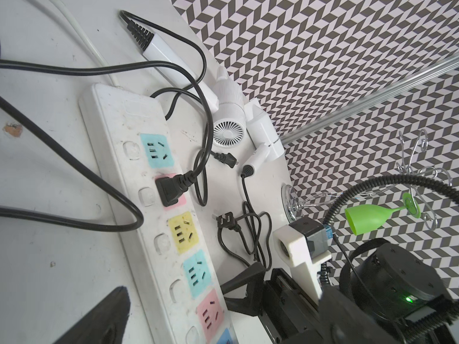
> Scanning the image left to right, which of the loose plug seen at <226, 222> or the power strip seen at <112, 117> would the arm reach last?
the loose plug
> If detections are sorted by top-left-origin y in descending order, which comes first, the power strip seen at <112, 117> or the loose plug seen at <226, 222>?
the loose plug
> A shout from the camera bounces off each object. Which of the loose plug seen at <226, 222> or the power strip seen at <112, 117> sends its echo back slower?
the loose plug
> If the aim is to nudge the power strip seen at <112, 117> so it ends up further from the loose plug seen at <226, 222>, should the gripper contact the power strip seen at <112, 117> on its right or left side from the camera's perspective?
right
